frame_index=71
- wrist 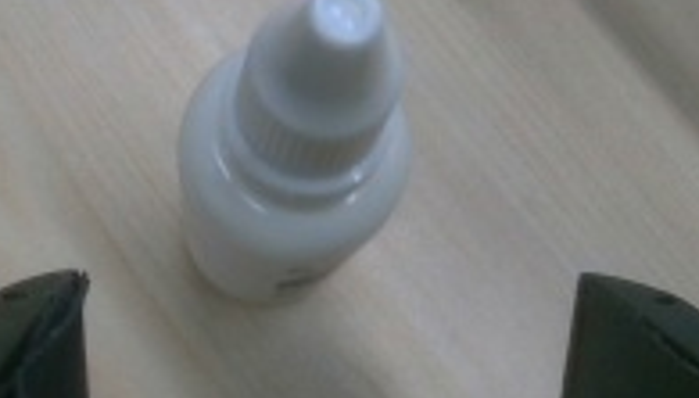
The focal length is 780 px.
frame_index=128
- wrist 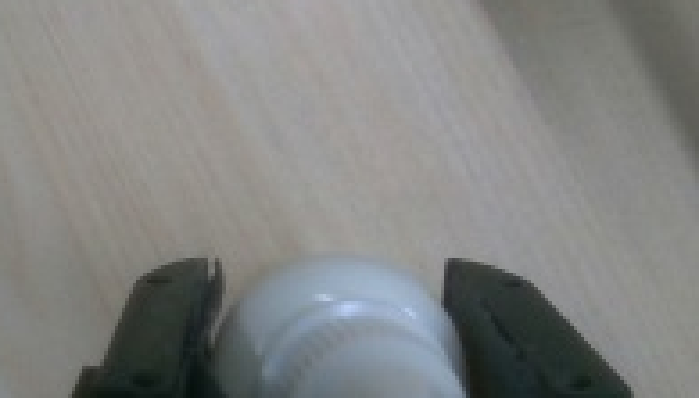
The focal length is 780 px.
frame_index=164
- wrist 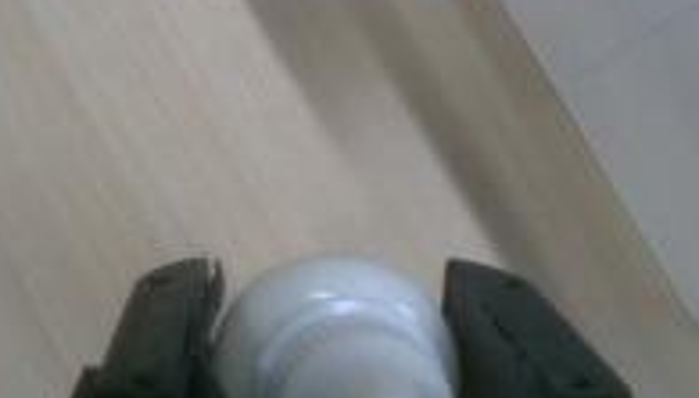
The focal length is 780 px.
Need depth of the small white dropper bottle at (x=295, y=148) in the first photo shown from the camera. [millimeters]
83 mm
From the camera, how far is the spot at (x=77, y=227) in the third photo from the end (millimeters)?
141 mm
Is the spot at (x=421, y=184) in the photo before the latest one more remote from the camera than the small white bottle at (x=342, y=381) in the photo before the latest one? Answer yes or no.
yes
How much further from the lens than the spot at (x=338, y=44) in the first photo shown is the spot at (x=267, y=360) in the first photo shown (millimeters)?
71 mm
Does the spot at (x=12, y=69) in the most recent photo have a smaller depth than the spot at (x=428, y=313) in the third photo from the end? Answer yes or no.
no
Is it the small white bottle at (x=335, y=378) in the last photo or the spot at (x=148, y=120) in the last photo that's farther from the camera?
the spot at (x=148, y=120) in the last photo
